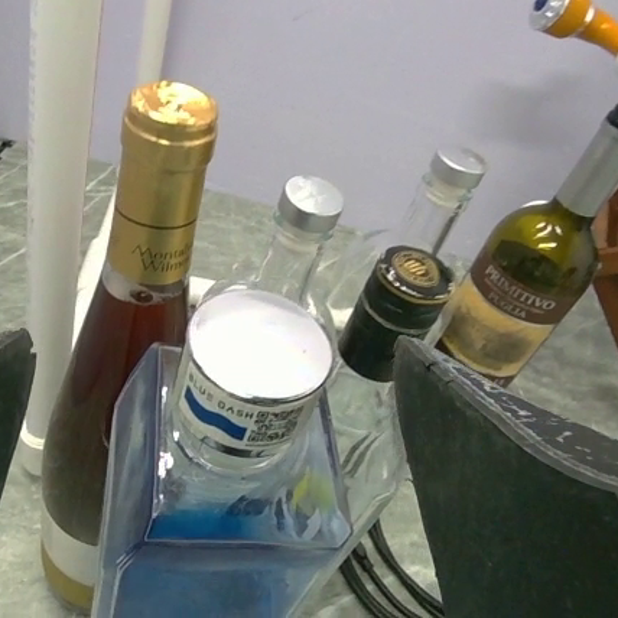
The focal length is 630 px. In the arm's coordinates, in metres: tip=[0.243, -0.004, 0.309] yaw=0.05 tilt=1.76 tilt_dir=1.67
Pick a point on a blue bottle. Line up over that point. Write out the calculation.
Blue bottle: at (224, 534)
Going straight down, the gripper lands at: (212, 348)
Error right in the picture ≈ 0.012 m
Error up in the picture ≈ -0.027 m
Picture right, in the arm's axes = (cos(yaw), sin(yaw)) = (cos(0.05), sin(0.05)) = (0.999, 0.050)
Picture up, in the arm's axes = (-sin(yaw), cos(yaw)) = (-0.050, 0.999)
Move = error right × picture right + error up × picture up = 0.012 × (0.999, 0.050) + (-0.027) × (-0.050, 0.999) = (0.013, -0.026) m
Goal = tip + move = (0.243, -0.004) + (0.013, -0.026) = (0.256, -0.030) m
Distance to move = √(0.013² + (-0.026)²) = 0.029 m
Already lined up (within 0.02 m)? 0.029 ≥ 0.02, so no
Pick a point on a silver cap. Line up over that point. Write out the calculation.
Silver cap: at (309, 202)
Going straight down, the gripper lands at: (212, 348)
Error right in the picture ≈ 0.054 m
Error up in the picture ≈ 0.166 m
Picture right, in the arm's axes = (cos(yaw), sin(yaw)) = (cos(0.05), sin(0.05)) = (0.999, 0.050)
Picture up, in the arm's axes = (-sin(yaw), cos(yaw)) = (-0.050, 0.999)
Move = error right × picture right + error up × picture up = 0.054 × (0.999, 0.050) + 0.166 × (-0.050, 0.999) = (0.046, 0.169) m
Goal = tip + move = (0.243, -0.004) + (0.046, 0.169) = (0.289, 0.165) m
Distance to move = √(0.046² + 0.169²) = 0.175 m
Already lined up (within 0.02 m)? 0.175 ≥ 0.02, so no
